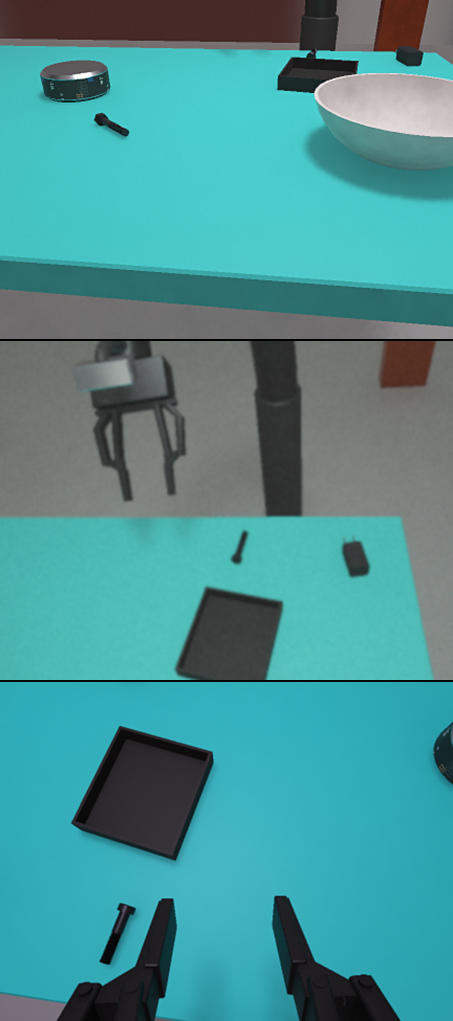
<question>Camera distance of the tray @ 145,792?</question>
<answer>Somewhere near 302 millimetres.</answer>
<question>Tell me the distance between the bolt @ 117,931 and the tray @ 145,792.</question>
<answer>roughly 137 millimetres</answer>
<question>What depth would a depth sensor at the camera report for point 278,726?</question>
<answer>325 millimetres, roughly.</answer>
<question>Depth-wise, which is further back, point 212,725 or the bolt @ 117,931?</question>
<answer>Point 212,725, I'd say.</answer>
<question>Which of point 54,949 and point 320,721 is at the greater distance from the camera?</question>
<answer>Point 320,721 is farther.</answer>
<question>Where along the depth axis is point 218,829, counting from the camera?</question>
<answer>It's 294 millimetres away.</answer>
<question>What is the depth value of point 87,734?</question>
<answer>Close to 325 millimetres.</answer>
